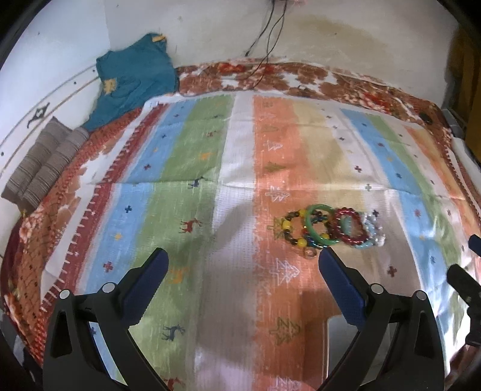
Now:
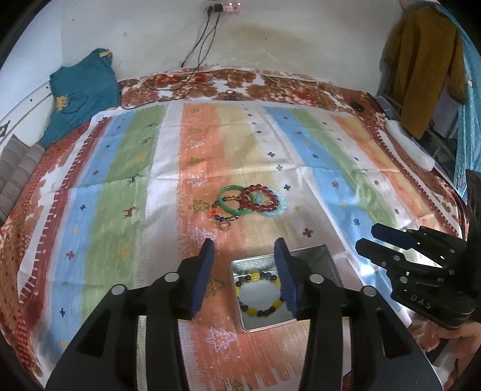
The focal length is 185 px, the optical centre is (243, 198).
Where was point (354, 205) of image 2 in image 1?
[431, 239]
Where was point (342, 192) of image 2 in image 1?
[422, 223]
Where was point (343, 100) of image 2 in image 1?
[413, 110]
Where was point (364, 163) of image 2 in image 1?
[438, 188]
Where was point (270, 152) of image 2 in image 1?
[357, 165]
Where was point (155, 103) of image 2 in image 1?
[219, 92]
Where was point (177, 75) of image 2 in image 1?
[241, 64]
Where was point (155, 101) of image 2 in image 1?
[219, 90]
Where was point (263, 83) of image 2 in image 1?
[335, 82]
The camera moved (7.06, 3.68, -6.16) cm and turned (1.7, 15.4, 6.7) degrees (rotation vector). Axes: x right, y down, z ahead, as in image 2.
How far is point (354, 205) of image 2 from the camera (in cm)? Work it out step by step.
Same point in image 1: (431, 239)
Lens distortion: too large to triangulate
Depth ≈ 39.5 cm
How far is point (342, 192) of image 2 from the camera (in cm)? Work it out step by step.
Same point in image 1: (422, 223)
Lens distortion: too large to triangulate
Depth ≈ 41.5 cm
